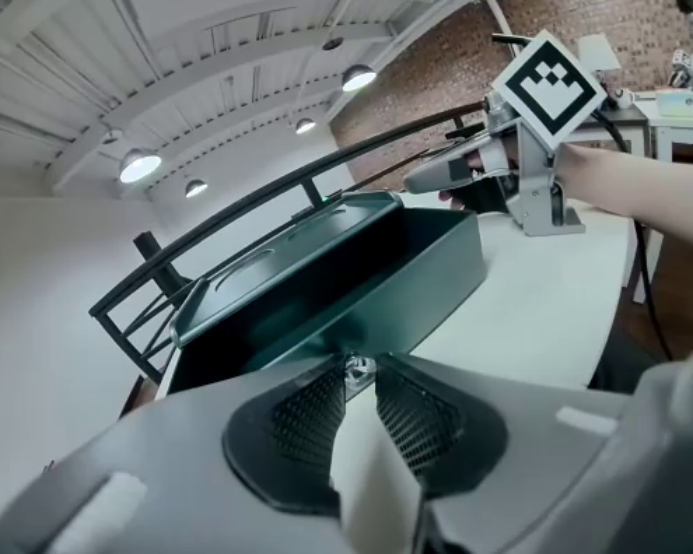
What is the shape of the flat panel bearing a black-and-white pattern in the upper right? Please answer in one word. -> Square
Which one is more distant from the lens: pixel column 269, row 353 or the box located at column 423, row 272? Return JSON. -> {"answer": "pixel column 269, row 353"}
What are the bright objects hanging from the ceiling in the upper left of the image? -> Ceiling lamps
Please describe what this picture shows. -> A gripper at the bottom of the view faces a dark green, open box-like container on a white table, while a person's arm holds another gripper device at the right, in a room with a brick wall and a white ceiling.
